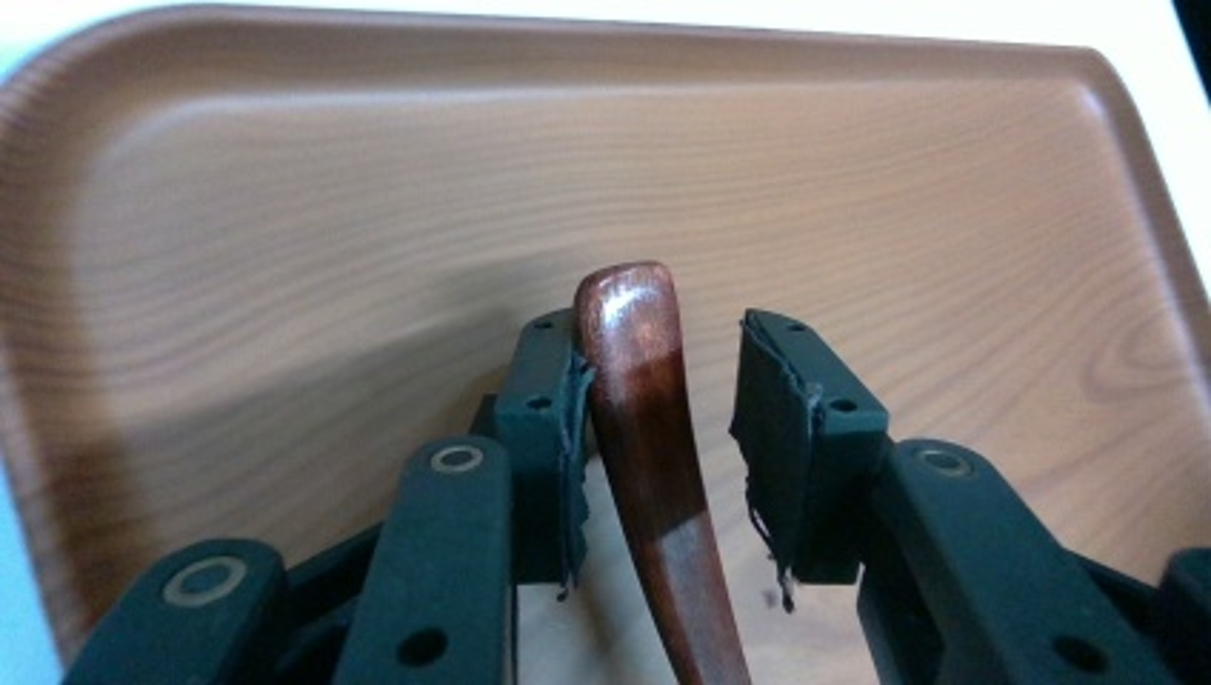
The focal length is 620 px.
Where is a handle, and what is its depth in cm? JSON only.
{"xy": [644, 415], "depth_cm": 8.7}
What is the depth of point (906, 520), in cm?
6.3
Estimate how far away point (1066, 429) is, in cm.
20.2
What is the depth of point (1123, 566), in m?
0.202
